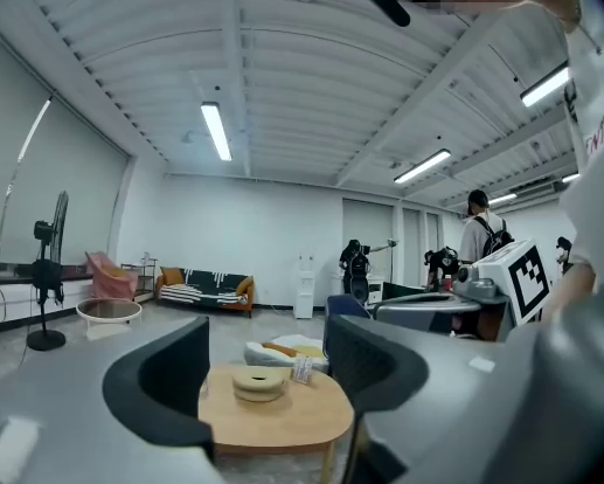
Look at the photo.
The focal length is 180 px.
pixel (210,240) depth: 3394 millimetres.
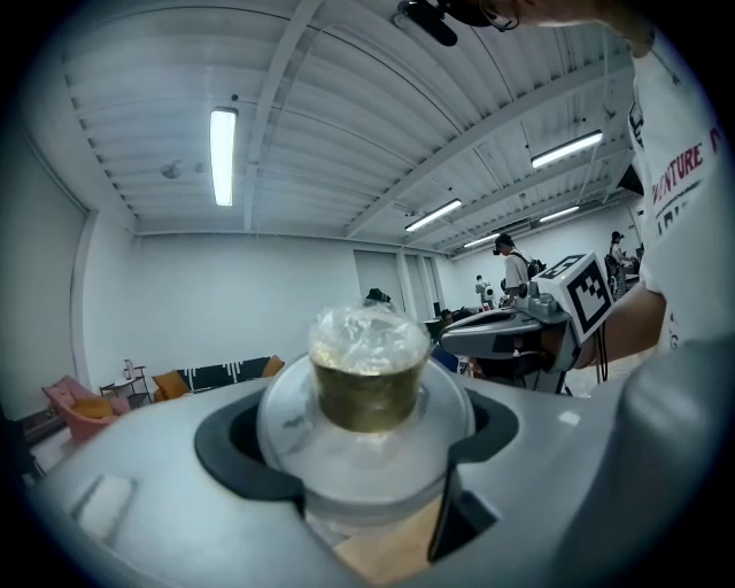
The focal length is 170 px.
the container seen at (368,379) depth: 66 millimetres.
